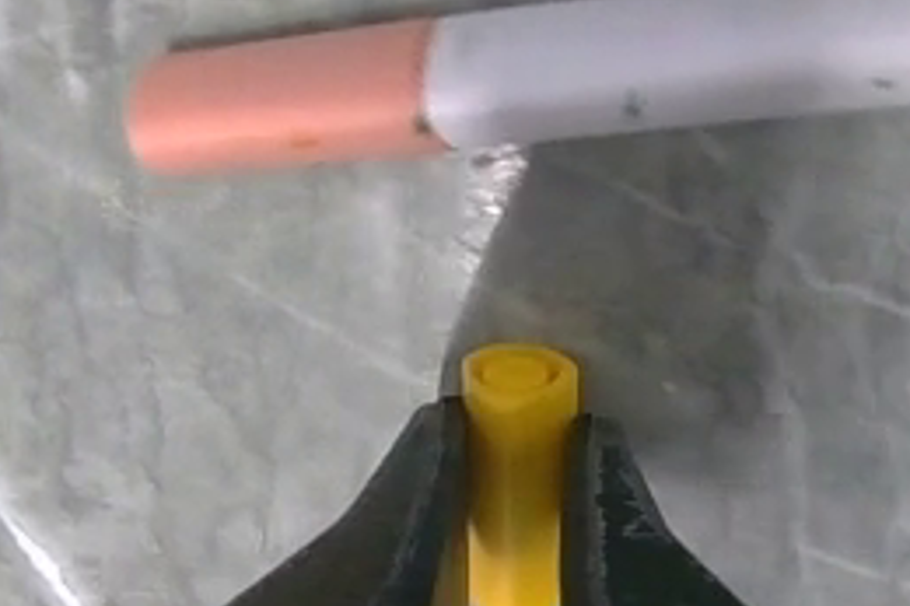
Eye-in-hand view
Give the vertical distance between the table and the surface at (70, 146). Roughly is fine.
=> Its height is 0 in.
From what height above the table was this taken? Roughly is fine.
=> It's 5 in up.
